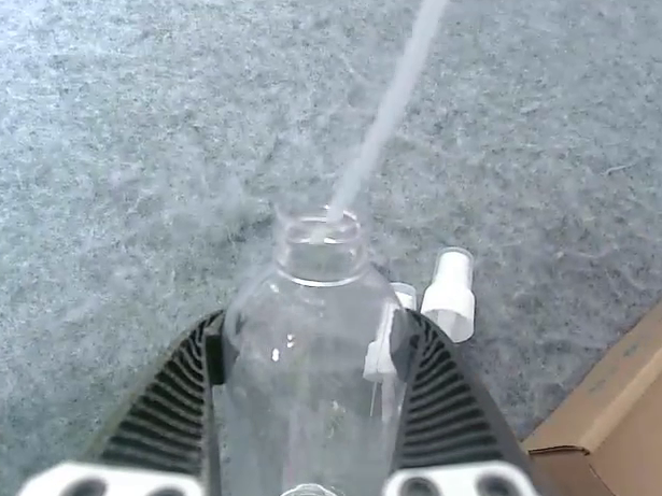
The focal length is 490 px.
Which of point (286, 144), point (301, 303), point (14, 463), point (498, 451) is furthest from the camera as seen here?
point (286, 144)

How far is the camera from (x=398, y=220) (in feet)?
0.826

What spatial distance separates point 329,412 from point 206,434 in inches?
2.02

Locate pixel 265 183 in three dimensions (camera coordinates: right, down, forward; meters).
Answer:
(-0.035, -0.034, 0.256)

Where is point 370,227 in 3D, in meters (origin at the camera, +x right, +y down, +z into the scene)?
(0.020, -0.010, 0.249)

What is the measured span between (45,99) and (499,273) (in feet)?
0.854

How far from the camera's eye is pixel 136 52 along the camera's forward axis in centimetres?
29.2

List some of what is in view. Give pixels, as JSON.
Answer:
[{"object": "clear bottle", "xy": [306, 351]}]

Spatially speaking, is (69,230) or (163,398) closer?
(163,398)

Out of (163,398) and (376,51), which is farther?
(376,51)

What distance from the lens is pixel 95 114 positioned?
270mm

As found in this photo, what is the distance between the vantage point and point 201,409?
94mm

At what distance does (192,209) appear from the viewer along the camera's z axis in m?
0.249

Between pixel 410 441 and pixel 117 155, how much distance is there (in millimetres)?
228

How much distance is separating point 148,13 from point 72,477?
0.309 meters

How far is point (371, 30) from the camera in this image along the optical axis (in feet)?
1.028

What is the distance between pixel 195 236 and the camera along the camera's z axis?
0.244 meters

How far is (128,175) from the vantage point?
253 mm
